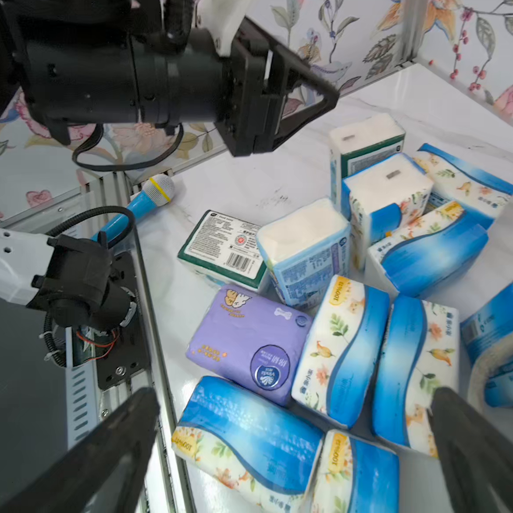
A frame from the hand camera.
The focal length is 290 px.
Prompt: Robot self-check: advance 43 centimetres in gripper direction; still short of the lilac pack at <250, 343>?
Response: no

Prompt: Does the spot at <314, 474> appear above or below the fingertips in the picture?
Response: below

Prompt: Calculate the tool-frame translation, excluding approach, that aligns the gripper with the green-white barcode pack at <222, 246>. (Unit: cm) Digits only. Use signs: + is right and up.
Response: [-10.5, -11.1]

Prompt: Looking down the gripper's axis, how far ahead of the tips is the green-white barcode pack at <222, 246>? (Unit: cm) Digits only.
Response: 31.4

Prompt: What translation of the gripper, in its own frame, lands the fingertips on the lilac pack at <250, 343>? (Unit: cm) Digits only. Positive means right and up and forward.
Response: [-5.2, -17.1, 19.8]

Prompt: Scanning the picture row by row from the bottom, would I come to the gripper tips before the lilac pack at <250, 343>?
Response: yes

